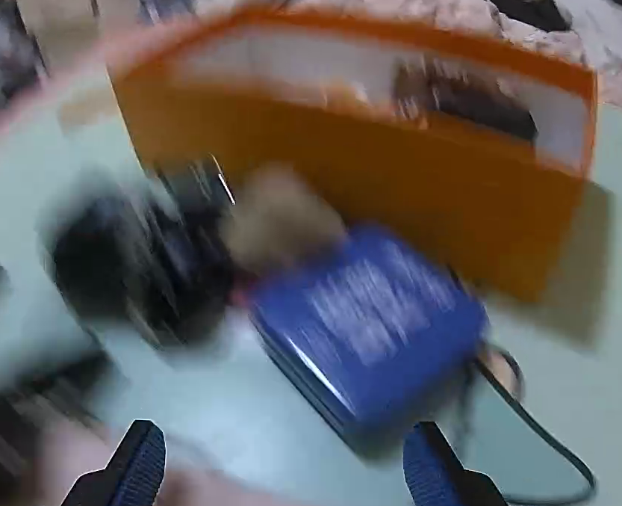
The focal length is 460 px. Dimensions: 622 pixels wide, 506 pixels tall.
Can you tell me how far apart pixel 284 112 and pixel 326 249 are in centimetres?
6.2

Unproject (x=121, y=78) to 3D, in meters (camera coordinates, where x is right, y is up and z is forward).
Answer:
(-0.098, 0.096, 0.219)

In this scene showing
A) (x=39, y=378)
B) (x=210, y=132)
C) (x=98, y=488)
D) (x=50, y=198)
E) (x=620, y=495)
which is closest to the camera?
(x=98, y=488)

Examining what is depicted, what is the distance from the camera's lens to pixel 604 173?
0.258 meters

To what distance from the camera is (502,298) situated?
18.9 cm

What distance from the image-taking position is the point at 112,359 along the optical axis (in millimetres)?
176

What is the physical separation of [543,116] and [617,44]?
81.5cm

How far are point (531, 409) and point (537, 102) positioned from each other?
183 mm

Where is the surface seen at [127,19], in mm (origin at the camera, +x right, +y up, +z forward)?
(-585, 794, 1300)

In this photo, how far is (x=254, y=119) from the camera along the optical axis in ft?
0.661

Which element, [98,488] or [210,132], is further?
[210,132]

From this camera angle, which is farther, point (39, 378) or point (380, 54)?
point (380, 54)

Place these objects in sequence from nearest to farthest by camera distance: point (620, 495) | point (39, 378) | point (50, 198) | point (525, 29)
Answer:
point (620, 495)
point (39, 378)
point (50, 198)
point (525, 29)

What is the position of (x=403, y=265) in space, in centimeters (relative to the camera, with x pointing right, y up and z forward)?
(3.5, -0.4, 17.4)

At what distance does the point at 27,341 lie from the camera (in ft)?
0.603

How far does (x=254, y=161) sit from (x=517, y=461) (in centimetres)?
17.2

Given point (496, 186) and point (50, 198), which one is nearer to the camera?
point (496, 186)

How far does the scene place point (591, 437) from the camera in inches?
5.43

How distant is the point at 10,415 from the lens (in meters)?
0.132

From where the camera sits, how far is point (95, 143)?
31.2 centimetres

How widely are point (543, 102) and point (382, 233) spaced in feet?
0.489

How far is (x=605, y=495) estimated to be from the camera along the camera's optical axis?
12.1 centimetres

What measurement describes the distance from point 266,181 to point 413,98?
0.356 ft
